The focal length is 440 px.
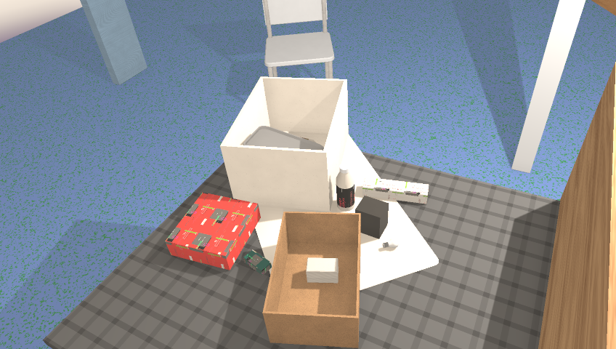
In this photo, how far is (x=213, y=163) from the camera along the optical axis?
277.0cm

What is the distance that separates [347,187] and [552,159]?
6.055 feet

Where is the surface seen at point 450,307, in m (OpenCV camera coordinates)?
(0.336, 0.312, 1.042)

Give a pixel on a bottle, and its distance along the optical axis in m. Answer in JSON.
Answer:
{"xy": [345, 188], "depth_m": 1.248}

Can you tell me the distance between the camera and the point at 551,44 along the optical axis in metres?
2.026

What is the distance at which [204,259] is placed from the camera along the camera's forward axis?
1180 mm

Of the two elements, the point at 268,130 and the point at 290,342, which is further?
the point at 268,130

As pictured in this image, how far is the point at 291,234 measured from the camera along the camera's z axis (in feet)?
3.949

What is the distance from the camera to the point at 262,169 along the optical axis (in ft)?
4.112

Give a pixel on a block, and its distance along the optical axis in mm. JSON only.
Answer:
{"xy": [373, 216], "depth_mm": 1172}

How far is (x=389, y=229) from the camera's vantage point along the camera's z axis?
1.240 m

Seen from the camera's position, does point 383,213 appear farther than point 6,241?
No

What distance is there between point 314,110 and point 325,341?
830 mm

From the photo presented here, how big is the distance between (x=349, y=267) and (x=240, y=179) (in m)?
0.407

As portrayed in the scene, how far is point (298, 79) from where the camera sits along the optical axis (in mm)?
1490

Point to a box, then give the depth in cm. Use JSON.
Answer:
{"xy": [395, 190], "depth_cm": 130.6}

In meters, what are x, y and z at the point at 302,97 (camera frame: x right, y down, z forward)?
(-0.019, -0.268, 1.532)

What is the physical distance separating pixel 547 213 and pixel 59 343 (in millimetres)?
1307

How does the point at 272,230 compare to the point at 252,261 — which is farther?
the point at 272,230

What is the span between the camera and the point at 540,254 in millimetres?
1137
